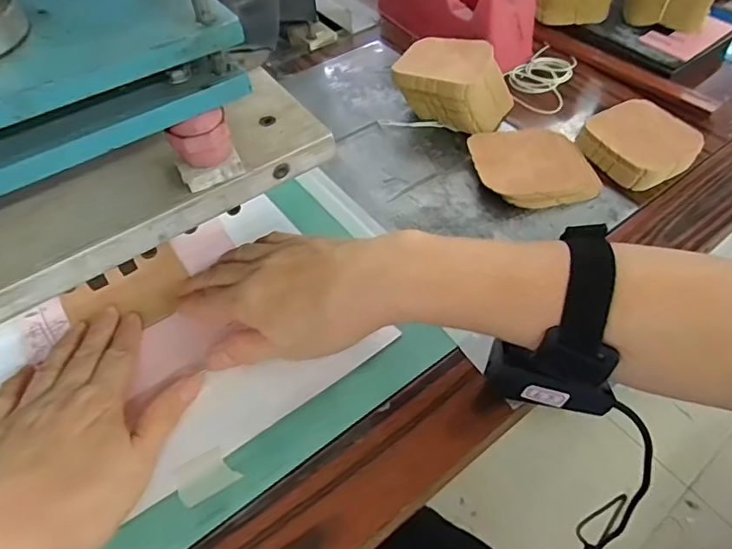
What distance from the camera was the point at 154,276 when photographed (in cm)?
40.3

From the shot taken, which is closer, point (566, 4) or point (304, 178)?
point (304, 178)

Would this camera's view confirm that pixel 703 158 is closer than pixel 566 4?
Yes

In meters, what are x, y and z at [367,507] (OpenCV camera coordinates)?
(0.002, 0.125, 0.302)

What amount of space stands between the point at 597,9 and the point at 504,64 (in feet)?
0.382

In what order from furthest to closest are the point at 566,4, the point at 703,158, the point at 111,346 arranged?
the point at 566,4 > the point at 703,158 > the point at 111,346

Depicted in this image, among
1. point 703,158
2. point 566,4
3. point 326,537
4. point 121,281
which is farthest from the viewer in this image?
point 566,4

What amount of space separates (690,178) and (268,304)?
0.363 metres

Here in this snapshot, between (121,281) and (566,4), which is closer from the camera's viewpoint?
(121,281)

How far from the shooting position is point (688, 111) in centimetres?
47.7

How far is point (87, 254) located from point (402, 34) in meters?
0.464

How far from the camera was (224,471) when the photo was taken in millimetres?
317

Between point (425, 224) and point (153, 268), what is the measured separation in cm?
20.9

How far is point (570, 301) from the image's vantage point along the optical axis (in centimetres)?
25.3

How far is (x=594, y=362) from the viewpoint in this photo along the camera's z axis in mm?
259

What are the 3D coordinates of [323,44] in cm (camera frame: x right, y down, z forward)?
(-4.7, -26.1, 58.9)

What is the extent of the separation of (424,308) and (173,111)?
0.157 metres

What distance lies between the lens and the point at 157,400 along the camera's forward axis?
323 mm

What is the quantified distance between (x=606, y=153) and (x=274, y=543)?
376 millimetres

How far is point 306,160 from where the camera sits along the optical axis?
330mm

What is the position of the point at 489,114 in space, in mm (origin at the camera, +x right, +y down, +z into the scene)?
(115, -149, 478)

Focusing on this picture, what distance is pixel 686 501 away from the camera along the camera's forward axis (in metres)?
1.000

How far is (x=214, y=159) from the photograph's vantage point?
294 millimetres
